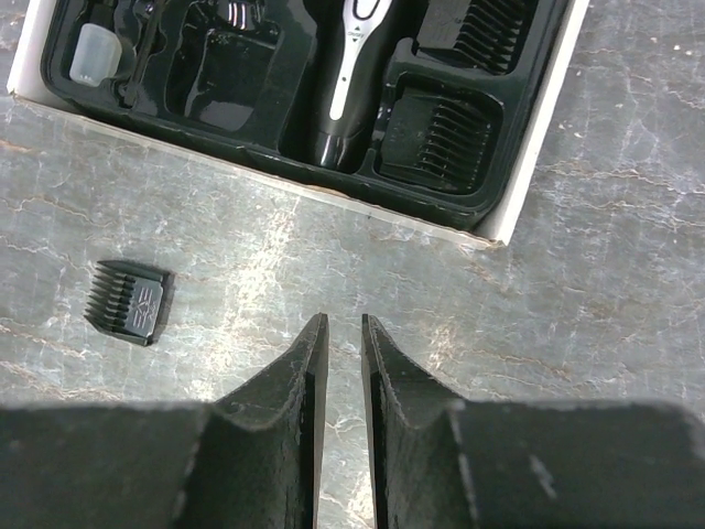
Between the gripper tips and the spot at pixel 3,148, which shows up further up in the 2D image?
the spot at pixel 3,148
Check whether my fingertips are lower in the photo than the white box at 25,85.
yes
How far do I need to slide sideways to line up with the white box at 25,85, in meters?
left: 0.172 m
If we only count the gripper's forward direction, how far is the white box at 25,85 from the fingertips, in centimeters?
approximately 14.3 cm
